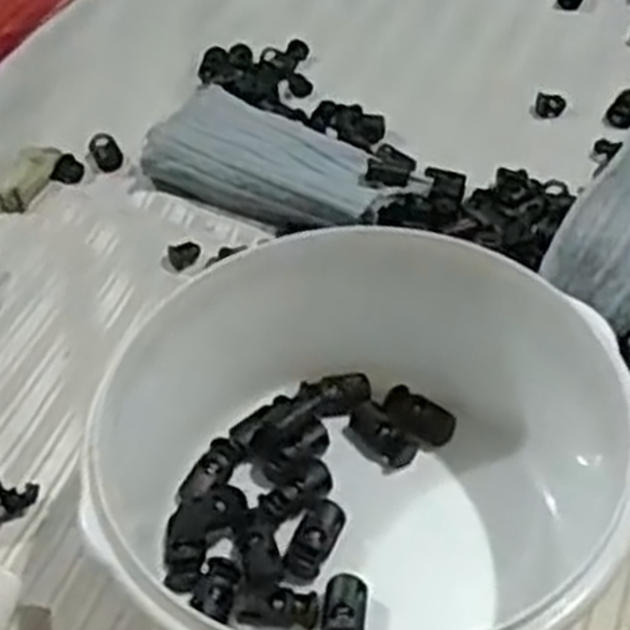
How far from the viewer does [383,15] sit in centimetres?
61.3

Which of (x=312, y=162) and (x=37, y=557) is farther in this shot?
(x=312, y=162)

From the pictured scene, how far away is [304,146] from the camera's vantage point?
18.91 inches

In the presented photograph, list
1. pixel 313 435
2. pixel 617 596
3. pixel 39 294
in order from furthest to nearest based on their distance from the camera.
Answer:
pixel 39 294 > pixel 313 435 > pixel 617 596

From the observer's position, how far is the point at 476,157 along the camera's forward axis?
0.507m

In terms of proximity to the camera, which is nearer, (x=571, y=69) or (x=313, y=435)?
(x=313, y=435)

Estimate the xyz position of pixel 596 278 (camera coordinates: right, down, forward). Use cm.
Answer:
(10.4, -1.4, 39.6)

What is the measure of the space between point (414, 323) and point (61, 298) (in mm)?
168

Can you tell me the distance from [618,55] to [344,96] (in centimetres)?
14.7

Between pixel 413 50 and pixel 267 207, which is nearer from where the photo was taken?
pixel 267 207

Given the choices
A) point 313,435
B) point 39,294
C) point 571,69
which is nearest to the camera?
point 313,435

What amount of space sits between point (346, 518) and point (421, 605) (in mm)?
39

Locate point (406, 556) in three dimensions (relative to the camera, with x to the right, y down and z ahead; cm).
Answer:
(3.1, 8.2, 36.1)

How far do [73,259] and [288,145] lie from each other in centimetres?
11.1

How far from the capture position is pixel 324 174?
466 mm

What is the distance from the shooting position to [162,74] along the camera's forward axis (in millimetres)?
582

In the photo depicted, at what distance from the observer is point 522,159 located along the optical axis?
19.63 inches

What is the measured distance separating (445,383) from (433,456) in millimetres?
28

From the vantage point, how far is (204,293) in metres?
0.358

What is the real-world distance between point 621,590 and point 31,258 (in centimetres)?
29.0

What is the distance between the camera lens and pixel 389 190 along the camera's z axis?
1.518 feet

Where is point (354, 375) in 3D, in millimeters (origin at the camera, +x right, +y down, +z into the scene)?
(15, 23, 405)

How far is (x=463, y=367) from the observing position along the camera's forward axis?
0.387 meters
